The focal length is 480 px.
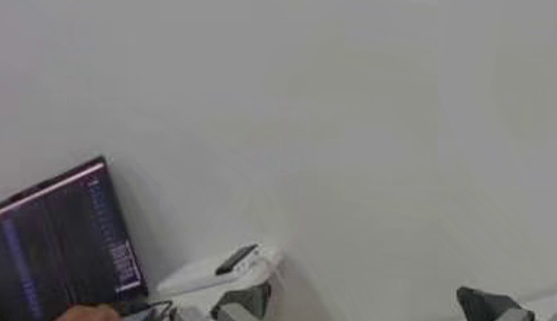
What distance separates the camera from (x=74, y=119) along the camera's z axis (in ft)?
2.866

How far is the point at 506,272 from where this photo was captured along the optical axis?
0.662 meters

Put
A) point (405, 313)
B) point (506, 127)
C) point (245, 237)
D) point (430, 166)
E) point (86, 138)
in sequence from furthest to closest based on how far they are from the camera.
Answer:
point (86, 138) → point (245, 237) → point (405, 313) → point (430, 166) → point (506, 127)

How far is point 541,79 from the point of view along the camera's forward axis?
593mm

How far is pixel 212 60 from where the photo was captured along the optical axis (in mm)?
759

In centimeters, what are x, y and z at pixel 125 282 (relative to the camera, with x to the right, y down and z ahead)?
(-25.5, 20.7, 84.7)

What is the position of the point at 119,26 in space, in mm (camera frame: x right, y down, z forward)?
(-247, -211, 805)

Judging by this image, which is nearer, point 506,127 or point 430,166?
point 506,127

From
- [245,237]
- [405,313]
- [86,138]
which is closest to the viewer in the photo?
[405,313]

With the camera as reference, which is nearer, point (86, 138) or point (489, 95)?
point (489, 95)

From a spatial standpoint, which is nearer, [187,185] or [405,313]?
[405,313]

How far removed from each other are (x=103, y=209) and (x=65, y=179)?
89mm

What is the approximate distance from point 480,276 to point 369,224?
0.610 feet

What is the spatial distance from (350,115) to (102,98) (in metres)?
0.423

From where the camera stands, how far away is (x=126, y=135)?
2.767ft

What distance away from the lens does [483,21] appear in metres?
0.605

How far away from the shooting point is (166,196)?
0.843 metres

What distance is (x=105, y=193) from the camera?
84.5 cm

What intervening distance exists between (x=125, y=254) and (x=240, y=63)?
0.378 metres

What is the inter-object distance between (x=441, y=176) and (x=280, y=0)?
344mm

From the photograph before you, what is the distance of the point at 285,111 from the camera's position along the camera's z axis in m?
0.735

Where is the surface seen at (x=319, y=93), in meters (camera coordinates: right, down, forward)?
(0.063, -0.098, 0.709)

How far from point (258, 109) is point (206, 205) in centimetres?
19.0
